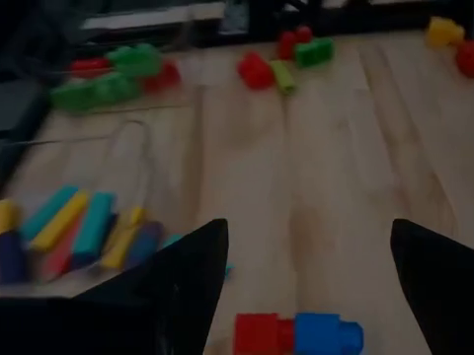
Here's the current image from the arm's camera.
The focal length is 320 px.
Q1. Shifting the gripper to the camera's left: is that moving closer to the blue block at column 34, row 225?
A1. yes

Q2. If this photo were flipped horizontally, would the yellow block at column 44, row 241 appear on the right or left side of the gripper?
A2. right

